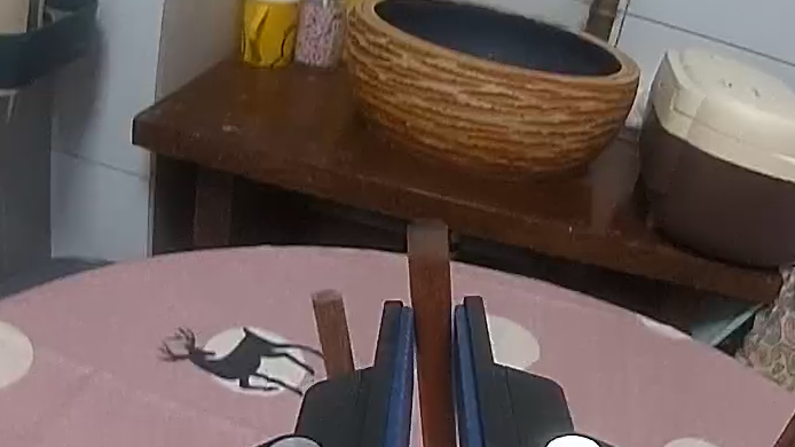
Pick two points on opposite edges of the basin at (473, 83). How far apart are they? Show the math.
True span ≈ 34.6 cm
Edges: (346, 50), (620, 126)
Span in the image = √((620 - 346)² + (126 - 50)²) = 284 px
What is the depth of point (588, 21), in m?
1.13
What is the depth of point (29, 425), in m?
0.34
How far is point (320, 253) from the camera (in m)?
0.60
